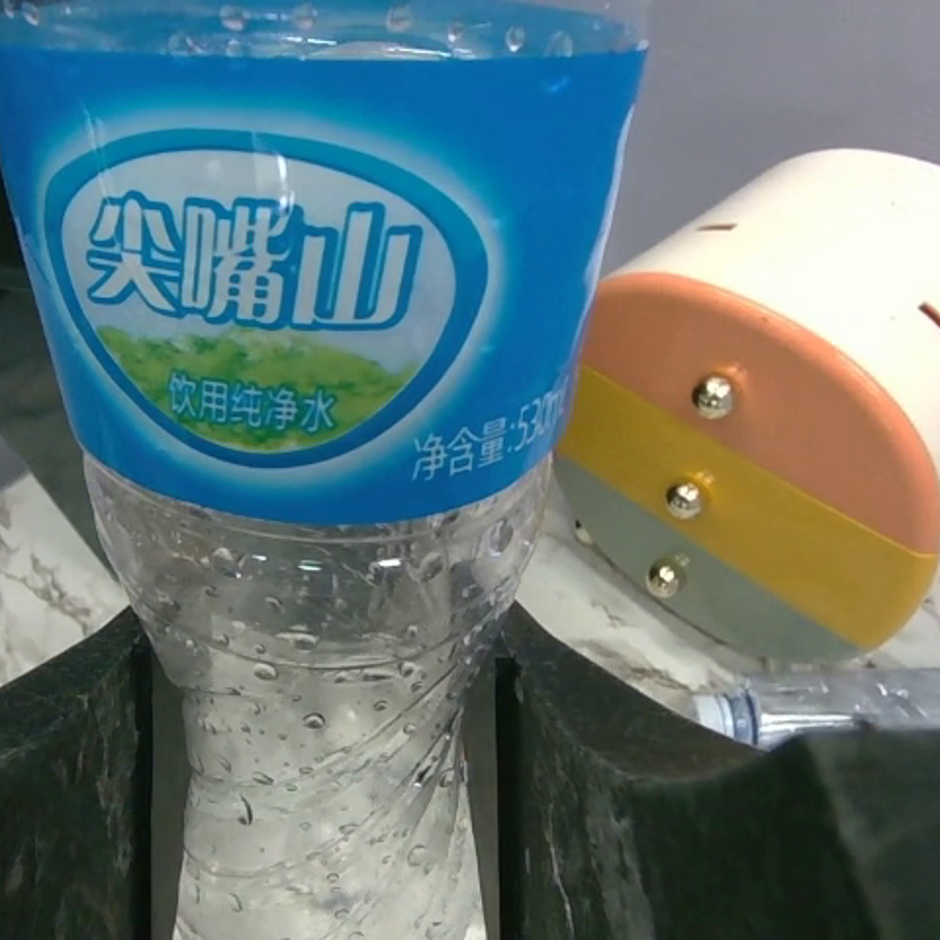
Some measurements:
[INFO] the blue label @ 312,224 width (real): 2.0 inches.
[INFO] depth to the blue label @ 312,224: 2.5 inches.
